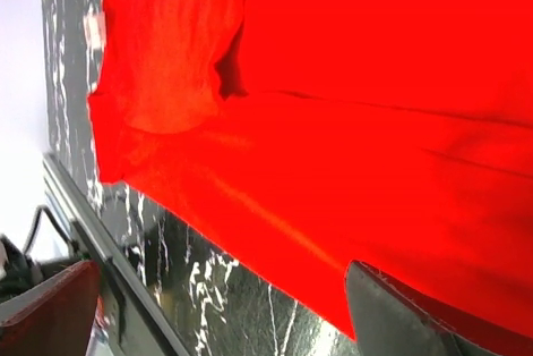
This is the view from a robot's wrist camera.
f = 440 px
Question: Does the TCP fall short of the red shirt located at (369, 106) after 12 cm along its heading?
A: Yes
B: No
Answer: B

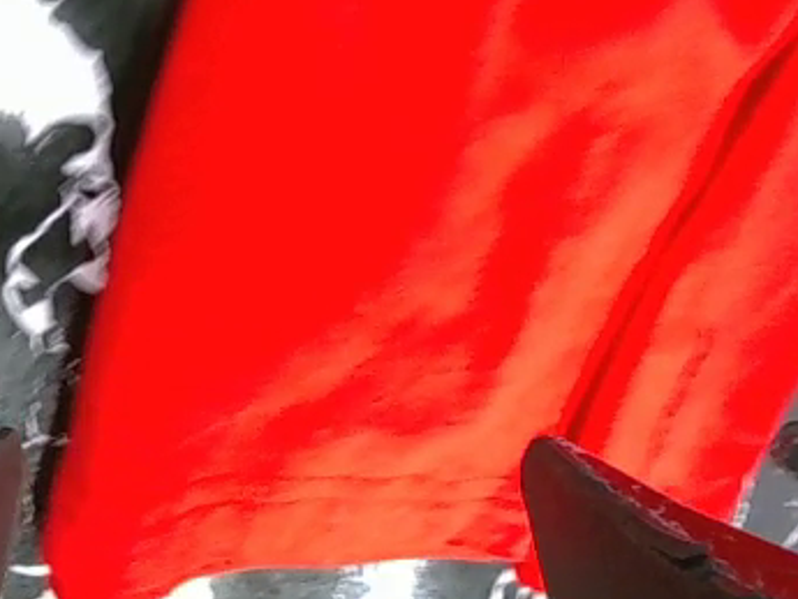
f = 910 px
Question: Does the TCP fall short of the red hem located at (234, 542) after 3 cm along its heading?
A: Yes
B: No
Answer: B

